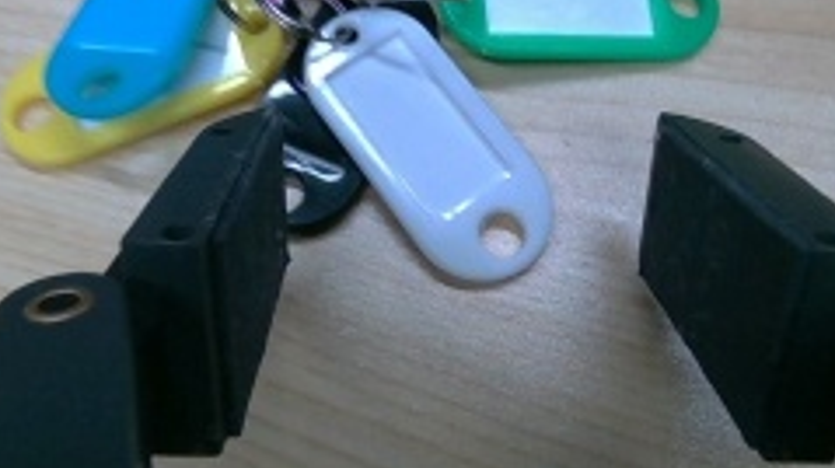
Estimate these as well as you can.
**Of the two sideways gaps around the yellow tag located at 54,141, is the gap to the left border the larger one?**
no

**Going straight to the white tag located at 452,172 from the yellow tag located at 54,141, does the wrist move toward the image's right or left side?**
right

